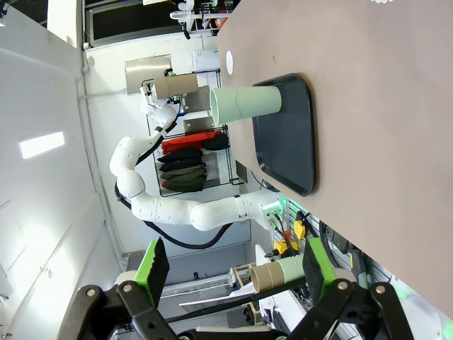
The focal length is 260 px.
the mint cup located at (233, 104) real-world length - 171 millimetres
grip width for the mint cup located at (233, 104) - 71 millimetres
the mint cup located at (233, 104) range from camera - 545 millimetres
